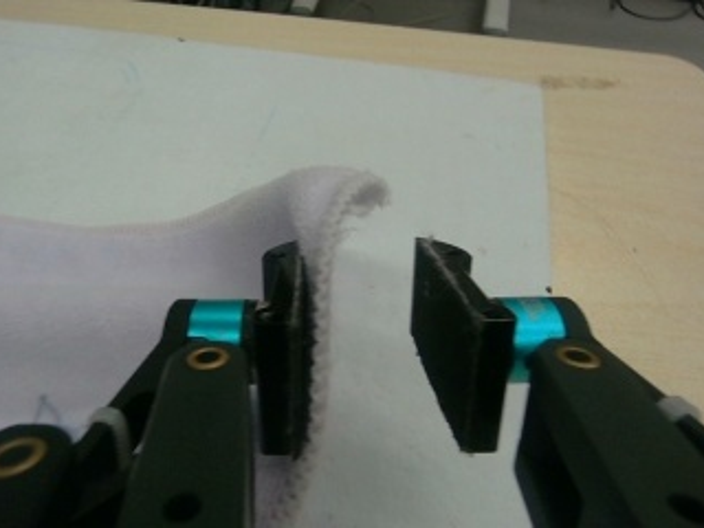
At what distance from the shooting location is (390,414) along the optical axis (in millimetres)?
146

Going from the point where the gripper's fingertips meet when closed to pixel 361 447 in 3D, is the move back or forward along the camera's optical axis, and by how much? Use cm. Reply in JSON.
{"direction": "forward", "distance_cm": 2.7}

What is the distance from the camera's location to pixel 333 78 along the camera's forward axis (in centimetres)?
24.8

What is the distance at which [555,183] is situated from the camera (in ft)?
0.687

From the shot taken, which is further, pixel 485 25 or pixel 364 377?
pixel 485 25

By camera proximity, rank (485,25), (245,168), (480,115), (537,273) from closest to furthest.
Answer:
1. (537,273)
2. (245,168)
3. (480,115)
4. (485,25)

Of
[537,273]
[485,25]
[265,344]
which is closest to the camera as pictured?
[265,344]

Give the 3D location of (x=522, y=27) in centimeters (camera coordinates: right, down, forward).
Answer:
(51.7, -72.2, 149.8)

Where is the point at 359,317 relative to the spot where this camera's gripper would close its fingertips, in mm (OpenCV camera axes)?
(3, 12, 52)

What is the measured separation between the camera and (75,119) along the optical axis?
8.75 inches

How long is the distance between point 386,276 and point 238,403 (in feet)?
0.394

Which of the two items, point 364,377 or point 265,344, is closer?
point 265,344

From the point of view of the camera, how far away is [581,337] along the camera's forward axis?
0.079m

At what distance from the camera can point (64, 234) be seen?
17.7cm

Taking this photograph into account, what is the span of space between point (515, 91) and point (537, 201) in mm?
76

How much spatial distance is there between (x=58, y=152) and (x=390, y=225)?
0.155 metres

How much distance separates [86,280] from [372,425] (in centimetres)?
11.2

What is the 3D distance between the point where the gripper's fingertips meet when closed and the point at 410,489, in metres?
0.062

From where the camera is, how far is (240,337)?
76 millimetres

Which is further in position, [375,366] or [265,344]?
[375,366]

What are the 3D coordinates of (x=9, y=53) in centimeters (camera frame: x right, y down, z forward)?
(-19.5, -12.0, 25.5)

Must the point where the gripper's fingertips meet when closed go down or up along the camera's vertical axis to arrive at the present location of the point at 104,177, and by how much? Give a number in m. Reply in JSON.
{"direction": "up", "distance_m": 0.044}

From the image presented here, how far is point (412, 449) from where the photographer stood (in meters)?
0.140

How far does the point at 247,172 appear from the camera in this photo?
0.671 ft

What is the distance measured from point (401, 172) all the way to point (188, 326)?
0.488 ft

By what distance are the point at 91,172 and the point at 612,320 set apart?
0.215 metres

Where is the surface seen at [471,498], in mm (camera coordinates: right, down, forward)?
(33, 64, 134)
